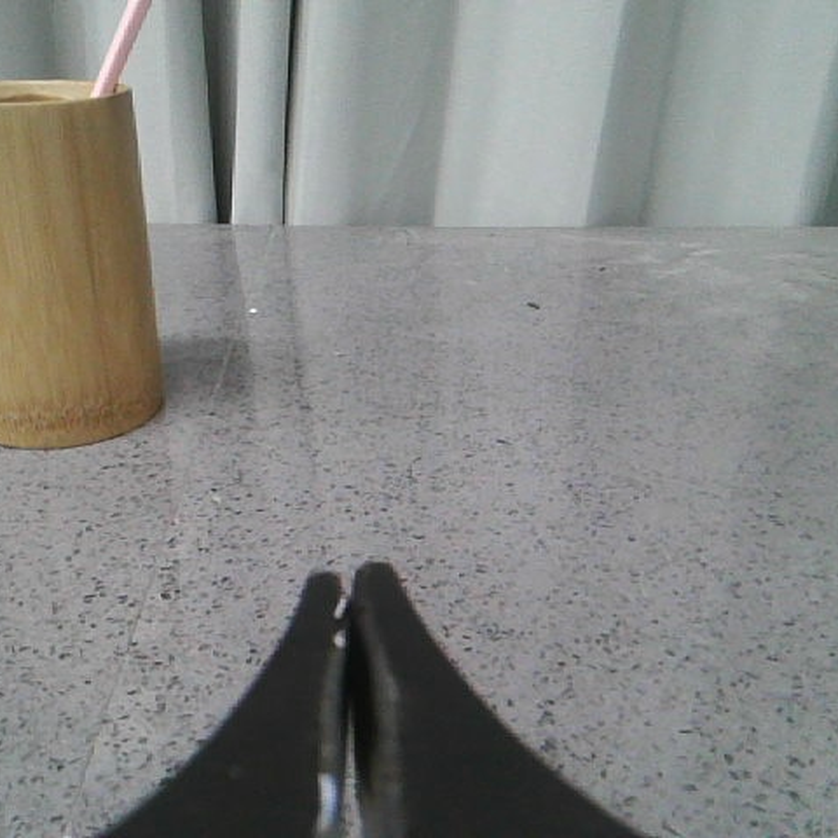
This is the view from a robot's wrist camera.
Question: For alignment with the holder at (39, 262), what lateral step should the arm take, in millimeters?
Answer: left 111

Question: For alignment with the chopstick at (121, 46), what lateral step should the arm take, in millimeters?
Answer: left 91

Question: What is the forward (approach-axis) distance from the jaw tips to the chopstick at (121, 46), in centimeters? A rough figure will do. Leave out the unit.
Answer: 26

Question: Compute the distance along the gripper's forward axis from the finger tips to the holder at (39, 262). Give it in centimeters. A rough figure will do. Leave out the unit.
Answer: 20

